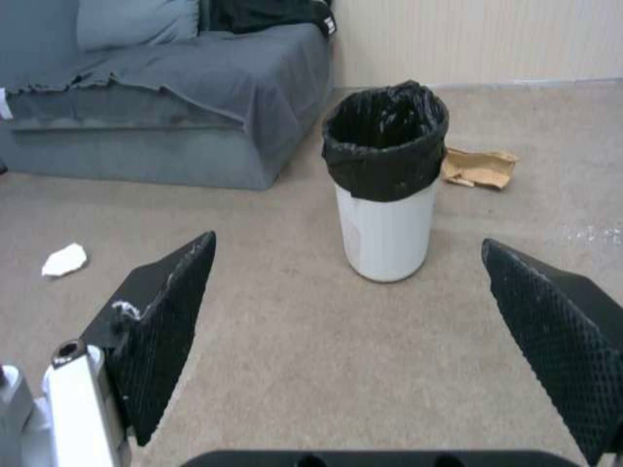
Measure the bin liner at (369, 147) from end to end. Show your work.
Physical size ≈ 22.9 cm
Opposite edges: (323, 157), (447, 131)
Size in pixels = √((447 - 323)² + (157 - 131)²) = 127 px
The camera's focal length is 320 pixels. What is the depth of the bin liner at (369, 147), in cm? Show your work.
Distance from the camera = focal length · physical size / size in pixels = 320 · 22.9 / 127 = 57.7 cm
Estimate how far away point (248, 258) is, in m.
0.839
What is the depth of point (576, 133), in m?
1.014
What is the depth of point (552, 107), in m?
1.162
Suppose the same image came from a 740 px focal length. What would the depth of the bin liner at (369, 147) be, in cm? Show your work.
Distance from the camera = focal length · physical size / size in pixels = 740 · 22.9 / 127 = 133.4 cm
